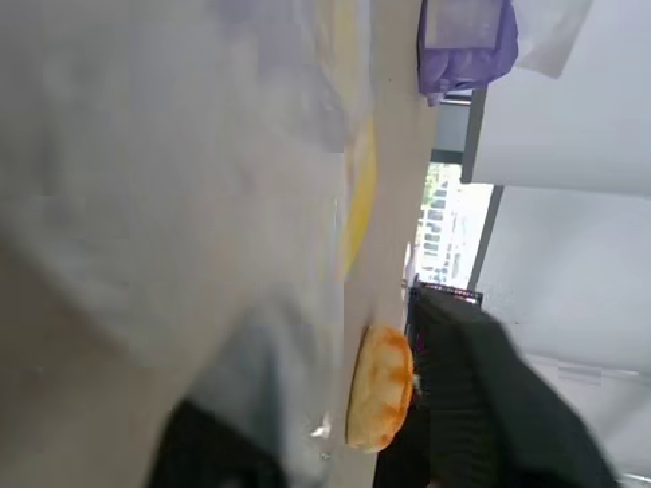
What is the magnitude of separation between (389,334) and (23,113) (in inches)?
13.27

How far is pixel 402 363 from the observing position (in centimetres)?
36.2

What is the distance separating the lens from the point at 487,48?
0.394 meters

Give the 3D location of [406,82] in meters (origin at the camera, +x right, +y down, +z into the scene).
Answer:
(0.059, -0.118, 0.394)

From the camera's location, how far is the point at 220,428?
0.063 meters

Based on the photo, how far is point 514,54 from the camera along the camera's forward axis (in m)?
0.451

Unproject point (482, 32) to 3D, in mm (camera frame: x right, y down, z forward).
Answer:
(114, -153, 393)

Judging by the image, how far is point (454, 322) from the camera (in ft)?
0.255

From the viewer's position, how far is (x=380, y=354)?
36.7 centimetres

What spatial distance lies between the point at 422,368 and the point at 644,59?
0.992 meters

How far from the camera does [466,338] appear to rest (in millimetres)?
74

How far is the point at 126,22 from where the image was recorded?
0.262 ft

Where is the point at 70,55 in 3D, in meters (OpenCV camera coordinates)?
(-0.034, -0.025, 0.070)

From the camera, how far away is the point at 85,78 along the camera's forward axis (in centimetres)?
7.3

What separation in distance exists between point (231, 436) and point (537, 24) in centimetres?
45.4
